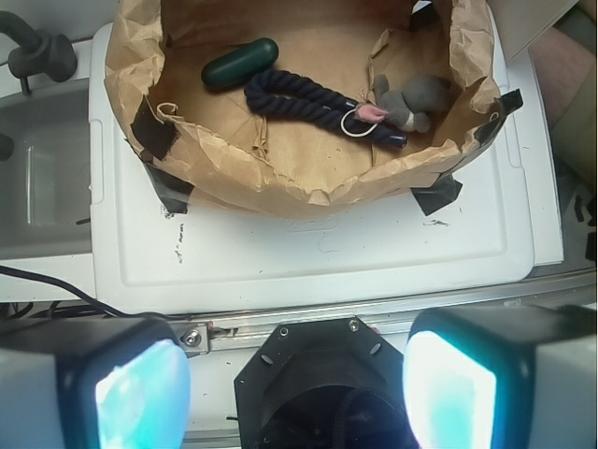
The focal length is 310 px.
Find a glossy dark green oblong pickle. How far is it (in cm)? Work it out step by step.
Location: (252, 58)
Endpoints: (203, 83), (277, 46)
Span in pixels = √((277 - 203)² + (83 - 46)²) = 83 px
Real span ≈ 7.4 cm
Distance from the camera = focal length · real span / span in pixels = 310 · 7.4 / 83 = 27.6 cm
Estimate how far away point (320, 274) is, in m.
0.277
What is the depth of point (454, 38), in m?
0.183
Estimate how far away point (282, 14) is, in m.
0.284
